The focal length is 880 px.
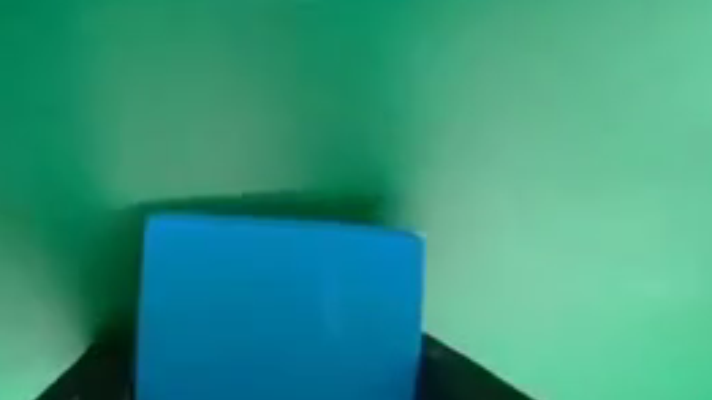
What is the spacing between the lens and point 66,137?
0.087m

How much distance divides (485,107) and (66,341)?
5.7 cm

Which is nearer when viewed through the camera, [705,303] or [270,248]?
[270,248]

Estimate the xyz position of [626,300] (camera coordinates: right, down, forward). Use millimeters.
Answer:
(35, 13, 125)

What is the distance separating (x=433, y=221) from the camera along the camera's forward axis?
10.8cm

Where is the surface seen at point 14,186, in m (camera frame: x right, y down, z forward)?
(-0.036, -0.002, 0.089)

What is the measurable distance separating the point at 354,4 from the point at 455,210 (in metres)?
0.031

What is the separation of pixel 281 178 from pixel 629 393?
71mm

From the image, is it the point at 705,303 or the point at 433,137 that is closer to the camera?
the point at 433,137

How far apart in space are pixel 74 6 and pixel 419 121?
0.126 feet

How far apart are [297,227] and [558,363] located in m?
0.054

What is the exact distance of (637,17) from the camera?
0.314 feet

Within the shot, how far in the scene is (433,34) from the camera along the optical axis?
0.298ft

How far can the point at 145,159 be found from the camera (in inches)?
3.60

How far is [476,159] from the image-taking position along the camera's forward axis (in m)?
0.103

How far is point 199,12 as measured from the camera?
8.2cm

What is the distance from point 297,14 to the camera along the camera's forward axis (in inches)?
3.36

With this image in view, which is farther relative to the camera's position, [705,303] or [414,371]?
[705,303]

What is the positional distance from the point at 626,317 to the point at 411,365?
43 mm

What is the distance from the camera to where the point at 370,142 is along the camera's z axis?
0.098 metres

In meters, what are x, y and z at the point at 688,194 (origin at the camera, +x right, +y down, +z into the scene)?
(0.038, 0.000, 0.115)
